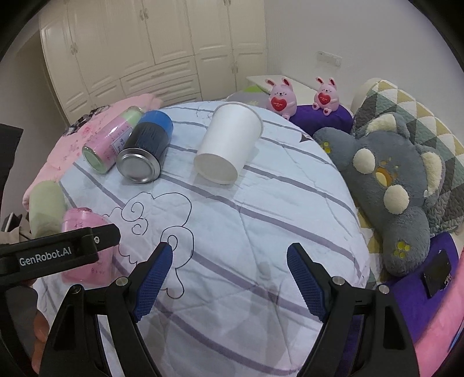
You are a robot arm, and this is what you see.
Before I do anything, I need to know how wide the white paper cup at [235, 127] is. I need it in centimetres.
5.7
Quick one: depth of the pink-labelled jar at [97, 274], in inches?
4.7
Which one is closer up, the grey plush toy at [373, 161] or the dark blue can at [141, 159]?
dark blue can
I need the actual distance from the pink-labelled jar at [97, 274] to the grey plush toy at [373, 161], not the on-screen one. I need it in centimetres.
71.6
